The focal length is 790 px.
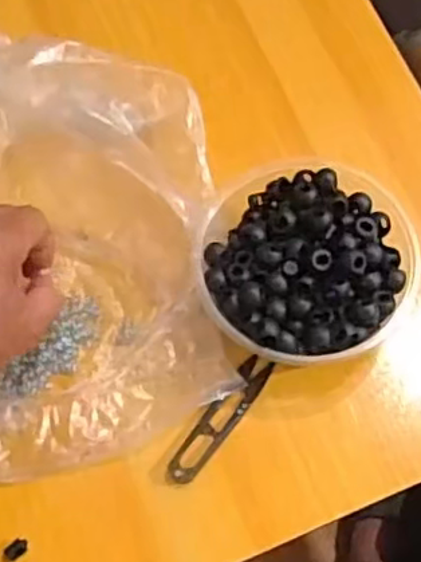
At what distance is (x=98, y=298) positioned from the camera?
0.564 m

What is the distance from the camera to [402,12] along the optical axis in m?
1.239

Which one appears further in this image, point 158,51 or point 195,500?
point 158,51

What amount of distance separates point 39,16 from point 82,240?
8.14 inches

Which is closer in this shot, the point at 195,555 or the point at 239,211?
the point at 195,555

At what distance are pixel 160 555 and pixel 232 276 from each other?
183 millimetres

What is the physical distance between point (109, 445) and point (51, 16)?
14.01 inches

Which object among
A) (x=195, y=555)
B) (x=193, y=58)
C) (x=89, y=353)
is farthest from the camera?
(x=193, y=58)

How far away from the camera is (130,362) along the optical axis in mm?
545

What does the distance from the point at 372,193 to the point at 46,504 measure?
0.297 meters

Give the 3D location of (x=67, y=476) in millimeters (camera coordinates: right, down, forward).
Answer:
(-92, 128, 514)

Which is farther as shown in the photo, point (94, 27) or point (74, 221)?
point (94, 27)

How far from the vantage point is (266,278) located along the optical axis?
1.680 ft

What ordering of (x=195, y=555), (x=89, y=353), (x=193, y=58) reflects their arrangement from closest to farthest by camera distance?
(x=195, y=555), (x=89, y=353), (x=193, y=58)

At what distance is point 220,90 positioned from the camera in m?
0.636

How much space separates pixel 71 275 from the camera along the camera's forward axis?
57.1 cm

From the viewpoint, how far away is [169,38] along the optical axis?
655 mm

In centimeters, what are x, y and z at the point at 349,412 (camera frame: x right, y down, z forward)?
(9.4, 8.9, 52.6)

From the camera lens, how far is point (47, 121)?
594mm

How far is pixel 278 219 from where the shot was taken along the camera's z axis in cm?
53.0

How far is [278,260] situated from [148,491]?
0.171 meters

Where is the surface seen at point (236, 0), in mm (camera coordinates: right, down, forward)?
(23, -223, 663)

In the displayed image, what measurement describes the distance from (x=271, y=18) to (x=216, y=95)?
8.3 centimetres
